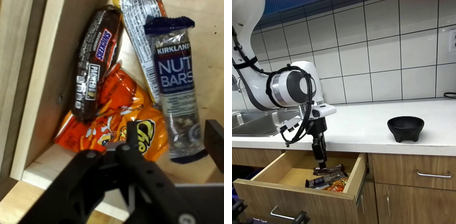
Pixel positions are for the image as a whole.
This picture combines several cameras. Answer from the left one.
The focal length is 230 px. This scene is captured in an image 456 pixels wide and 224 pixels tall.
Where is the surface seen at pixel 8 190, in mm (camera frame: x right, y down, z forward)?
(-105, 80, 241)

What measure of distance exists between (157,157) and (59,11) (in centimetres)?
17.2

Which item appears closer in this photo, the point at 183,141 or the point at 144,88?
the point at 183,141

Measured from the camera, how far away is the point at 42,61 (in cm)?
18.2

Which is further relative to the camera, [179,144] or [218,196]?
[179,144]

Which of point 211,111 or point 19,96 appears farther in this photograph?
point 211,111

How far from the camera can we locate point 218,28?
22.3 centimetres

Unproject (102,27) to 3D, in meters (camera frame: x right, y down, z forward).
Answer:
(-0.009, -0.084, 0.226)

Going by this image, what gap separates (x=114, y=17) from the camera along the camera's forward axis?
22.6 cm

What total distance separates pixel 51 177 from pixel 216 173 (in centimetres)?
19.8

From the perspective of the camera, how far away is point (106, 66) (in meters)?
0.240

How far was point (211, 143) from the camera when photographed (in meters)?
0.149

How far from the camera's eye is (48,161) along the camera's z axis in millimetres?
250

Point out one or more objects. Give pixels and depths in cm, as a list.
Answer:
- silver-labelled bar (142, 37): 21.5 cm
- Kirkland nut bar (176, 77): 20.4 cm

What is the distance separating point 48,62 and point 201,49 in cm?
15.4

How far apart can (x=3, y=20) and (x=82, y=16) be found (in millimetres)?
72

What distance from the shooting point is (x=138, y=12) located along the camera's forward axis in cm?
20.8

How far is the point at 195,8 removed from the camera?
22.0 cm
